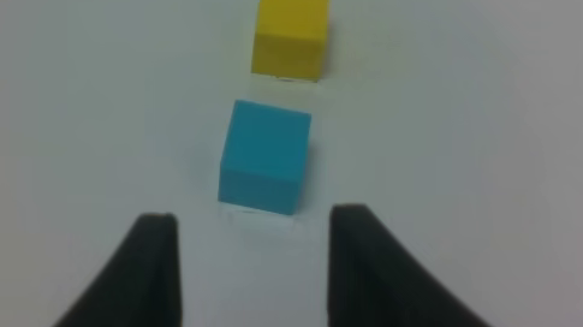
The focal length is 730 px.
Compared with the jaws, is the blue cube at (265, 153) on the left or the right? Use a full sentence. To bring the tool in line with the blue cube at (265, 153), nudge it right.
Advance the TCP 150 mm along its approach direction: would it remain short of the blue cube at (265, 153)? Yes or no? yes
